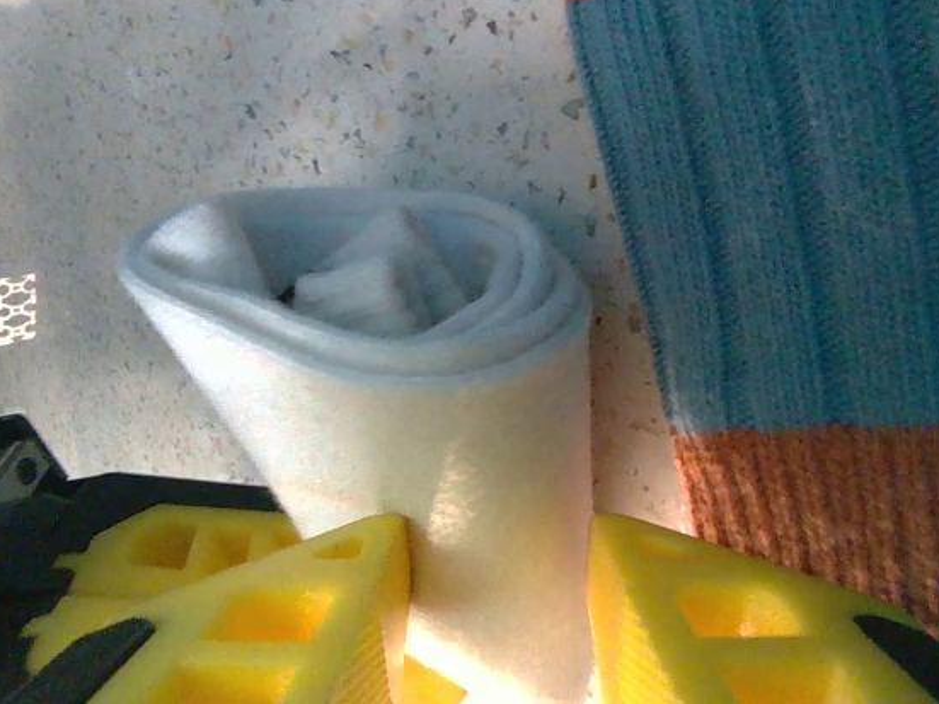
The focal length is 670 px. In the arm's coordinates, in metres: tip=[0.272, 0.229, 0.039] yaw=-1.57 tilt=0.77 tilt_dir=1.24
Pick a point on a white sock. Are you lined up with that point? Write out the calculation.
White sock: at (399, 346)
Where the gripper would land if lowered straight down: (498, 549)
Gap right in the picture ≈ -0.005 m
Gap up in the picture ≈ 0.032 m
Picture right, in the arm's axes = (cos(yaw), sin(yaw)) = (cos(-1.57), sin(-1.57)) = (0.001, -1.000)
Picture up, in the arm's axes = (-sin(yaw), cos(yaw)) = (1.000, 0.001)
Move = gap right × picture right + gap up × picture up = -0.005 × (0.001, -1.000) + 0.032 × (1.000, 0.001) = (0.032, 0.005) m
New position = tip + move = (0.272, 0.229) + (0.032, 0.005) = (0.304, 0.234) m
Distance to move = √(0.032² + 0.005²) = 0.032 m
Lined up (within 0.02 m)? 0.032 ≥ 0.02, so no
